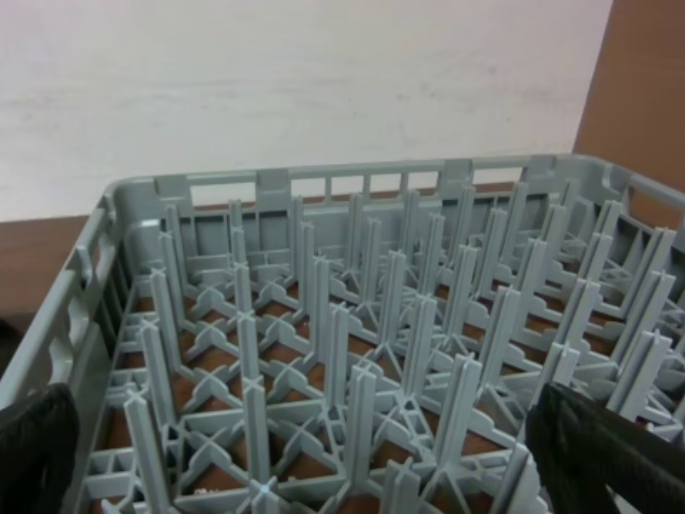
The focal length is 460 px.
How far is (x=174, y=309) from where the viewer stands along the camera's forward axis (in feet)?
1.17

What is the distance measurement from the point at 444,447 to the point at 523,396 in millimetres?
94

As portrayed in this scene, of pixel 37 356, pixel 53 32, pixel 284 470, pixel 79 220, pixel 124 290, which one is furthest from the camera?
pixel 79 220

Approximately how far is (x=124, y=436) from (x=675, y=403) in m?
0.36

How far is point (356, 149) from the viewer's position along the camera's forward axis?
0.61m

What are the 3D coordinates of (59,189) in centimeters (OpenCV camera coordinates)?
(-34.4, -8.2, 52.9)

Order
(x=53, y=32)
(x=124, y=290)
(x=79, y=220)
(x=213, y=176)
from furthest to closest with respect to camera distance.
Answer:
(x=79, y=220) > (x=53, y=32) > (x=213, y=176) > (x=124, y=290)

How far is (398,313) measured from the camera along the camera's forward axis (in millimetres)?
346

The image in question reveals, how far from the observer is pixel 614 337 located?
1.270ft

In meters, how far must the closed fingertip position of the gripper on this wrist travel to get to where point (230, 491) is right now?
0.17

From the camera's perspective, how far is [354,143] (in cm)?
60.1

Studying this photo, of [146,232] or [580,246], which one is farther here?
[580,246]

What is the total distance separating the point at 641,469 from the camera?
0.233 ft

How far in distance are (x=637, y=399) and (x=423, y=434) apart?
12.7 cm

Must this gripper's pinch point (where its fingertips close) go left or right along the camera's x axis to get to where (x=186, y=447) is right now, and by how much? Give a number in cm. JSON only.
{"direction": "left", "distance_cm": 8.2}

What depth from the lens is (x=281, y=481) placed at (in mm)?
254

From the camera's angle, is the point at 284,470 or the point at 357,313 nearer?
the point at 284,470

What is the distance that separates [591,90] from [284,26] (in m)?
0.42

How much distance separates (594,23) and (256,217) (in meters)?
0.50

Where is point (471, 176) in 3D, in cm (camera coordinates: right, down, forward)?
(12.5, -7.9, 46.7)

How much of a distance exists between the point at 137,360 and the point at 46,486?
10.53 inches

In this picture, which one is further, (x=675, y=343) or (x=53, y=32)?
(x=53, y=32)

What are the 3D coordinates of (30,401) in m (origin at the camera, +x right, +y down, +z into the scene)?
(-0.056, 0.026, 0.077)

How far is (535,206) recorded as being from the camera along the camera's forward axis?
49.7 centimetres

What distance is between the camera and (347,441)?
24.9cm

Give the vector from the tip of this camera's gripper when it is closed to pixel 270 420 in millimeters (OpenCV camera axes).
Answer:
(-35, 67, 190)

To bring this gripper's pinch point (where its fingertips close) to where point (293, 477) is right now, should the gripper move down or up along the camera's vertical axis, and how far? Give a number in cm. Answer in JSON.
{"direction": "down", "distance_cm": 8.9}
